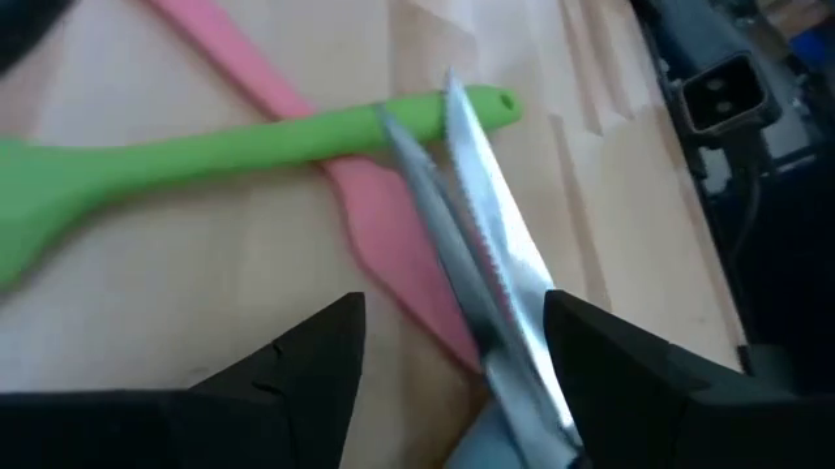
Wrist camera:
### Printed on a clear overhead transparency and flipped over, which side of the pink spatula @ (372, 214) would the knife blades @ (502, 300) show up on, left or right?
left

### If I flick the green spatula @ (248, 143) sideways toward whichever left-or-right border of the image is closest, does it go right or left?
left

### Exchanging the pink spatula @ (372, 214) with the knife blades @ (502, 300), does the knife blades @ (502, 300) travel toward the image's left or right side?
left

